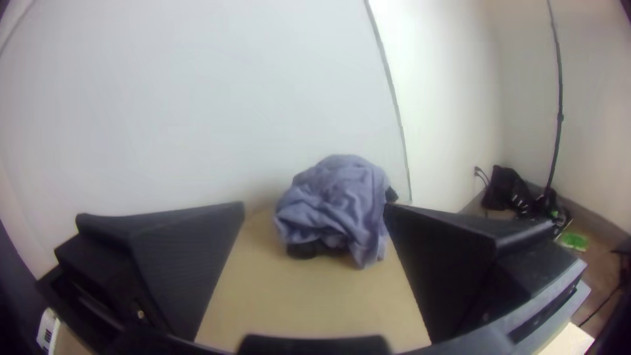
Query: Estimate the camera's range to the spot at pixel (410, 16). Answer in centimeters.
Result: 72.2 cm
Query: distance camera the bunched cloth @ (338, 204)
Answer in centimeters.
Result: 37.7 cm
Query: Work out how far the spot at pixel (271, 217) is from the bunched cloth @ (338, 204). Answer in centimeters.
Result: 23.9 cm
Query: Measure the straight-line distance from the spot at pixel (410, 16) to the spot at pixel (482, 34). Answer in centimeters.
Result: 60.7 cm
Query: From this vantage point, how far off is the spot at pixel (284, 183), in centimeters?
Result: 71.9 cm
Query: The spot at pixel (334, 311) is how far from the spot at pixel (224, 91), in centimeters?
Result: 58.5 cm
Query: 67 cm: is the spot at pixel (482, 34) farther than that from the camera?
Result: Yes
